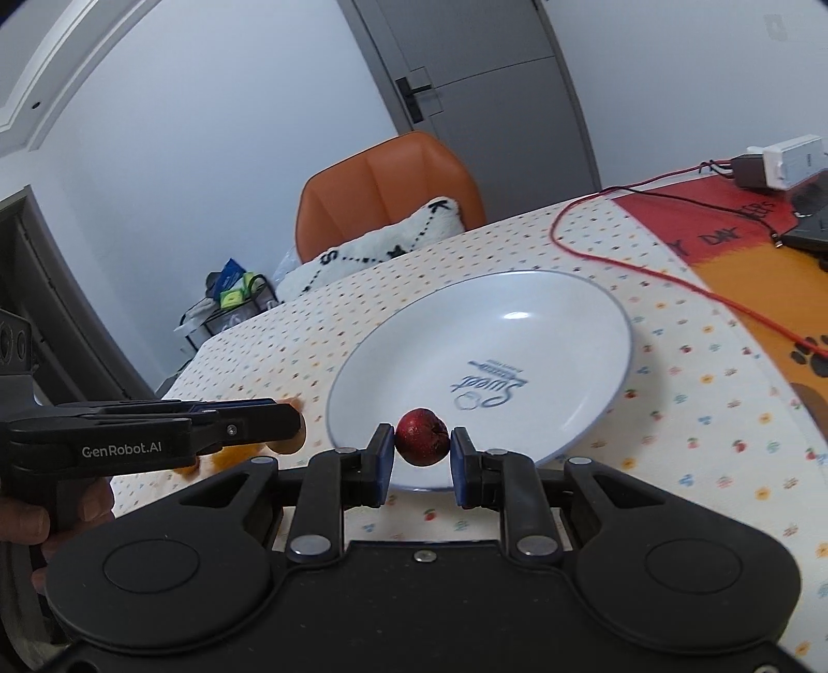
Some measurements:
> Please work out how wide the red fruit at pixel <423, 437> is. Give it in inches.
0.8
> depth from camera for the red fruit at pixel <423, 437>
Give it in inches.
5.0
